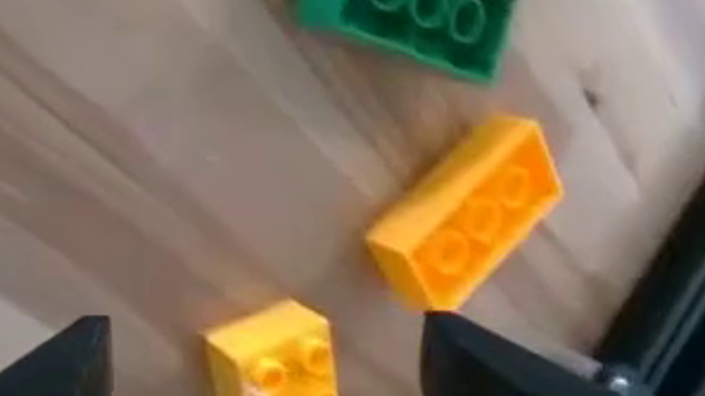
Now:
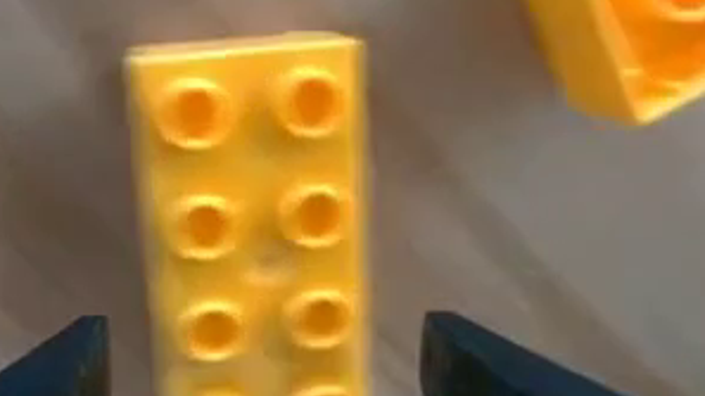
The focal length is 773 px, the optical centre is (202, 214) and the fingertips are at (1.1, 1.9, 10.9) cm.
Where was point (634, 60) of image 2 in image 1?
[432, 292]
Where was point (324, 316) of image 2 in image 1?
out of view
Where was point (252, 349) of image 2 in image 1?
out of view
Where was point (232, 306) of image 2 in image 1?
out of view
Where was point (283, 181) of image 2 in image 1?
[311, 394]
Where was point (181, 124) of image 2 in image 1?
[266, 382]
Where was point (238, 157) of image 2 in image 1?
[289, 388]
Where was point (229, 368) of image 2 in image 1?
out of view
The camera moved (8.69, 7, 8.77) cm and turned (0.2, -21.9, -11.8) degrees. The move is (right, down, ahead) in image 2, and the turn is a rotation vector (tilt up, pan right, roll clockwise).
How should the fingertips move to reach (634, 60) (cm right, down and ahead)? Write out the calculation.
Same point in image 1: (432, 292)
Lens distortion: small
With the camera's turn undone = (432, 292) rotated by (-0.2, 21.9, 11.8) degrees = (785, 402)
Parallax in y = 402 − 60 = 342 px
Pixels from centre = 402 − 214 = 188 px
Depth = (focal length × move down − pixels from centre × move ahead) / parallax = (773 × 7 − 188 × 8.77) / 342 = (5411 − 1648.76) / 342 = 3762.24 / 342 = 11.0 cm
Right of the camera = (x − centre x) × depth / focal length = (634 − 202) × 11.0 / 773 = 6.1 cm
Down from the camera = (y − centre y) × depth / focal length = (60 − 214) × 11.0 / 773 = -2.2 cm
From the fingertips = (right, down, depth) − fingertips = (6.1, -2.2, 11.0) − (1.1, 1.9, 10.9) = (5.0, -4.1, 0.1) cm
Between the fingers? no
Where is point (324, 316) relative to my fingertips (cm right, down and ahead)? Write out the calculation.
Same point in image 1: out of view, so can't triangulate
Depth ≈ 11.2 cm
Right of the camera = (x − centre x) × depth / focal length = (324 − 202) × 11.2 / 773 = 1.8 cm
Down from the camera = (y − centre y) × depth / focal length = (316 − 214) × 11.2 / 773 = 1.5 cm
From the fingertips = (right, down, depth) − fingertips = (1.8, 1.5, 11.2) − (1.1, 1.9, 10.9) = (0.7, -0.4, 0.3) cm
Between the fingers? yes
